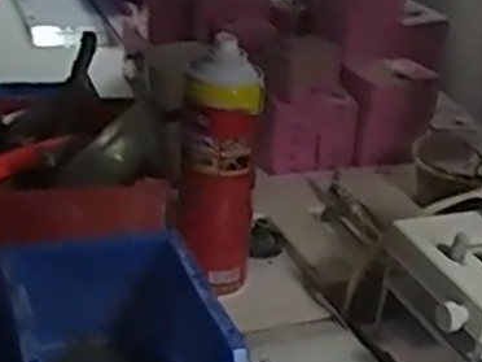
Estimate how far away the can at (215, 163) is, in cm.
73.8
